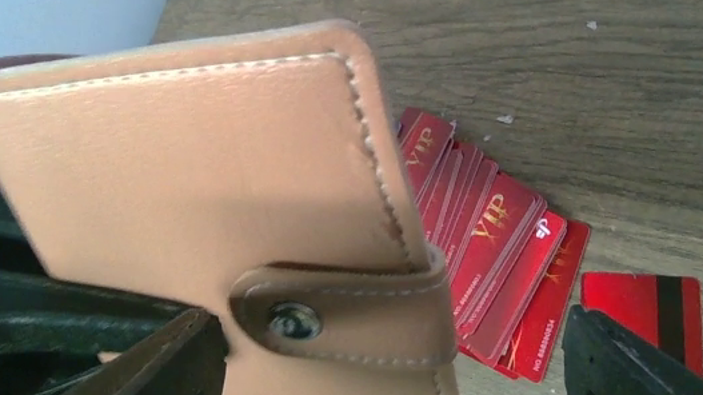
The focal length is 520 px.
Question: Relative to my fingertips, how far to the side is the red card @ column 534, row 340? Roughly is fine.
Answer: Best guess: 0.08 metres right.

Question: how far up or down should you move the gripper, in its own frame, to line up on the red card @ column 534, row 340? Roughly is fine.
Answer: Go 0.13 metres down.

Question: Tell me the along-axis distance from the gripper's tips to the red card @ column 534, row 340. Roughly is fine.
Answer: About 0.13 metres along the axis.

